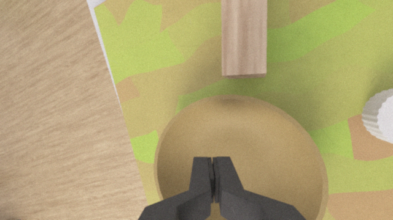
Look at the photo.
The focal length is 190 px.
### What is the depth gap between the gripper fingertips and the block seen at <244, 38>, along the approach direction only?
3.1 centimeters.

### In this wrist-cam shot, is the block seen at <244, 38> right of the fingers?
yes

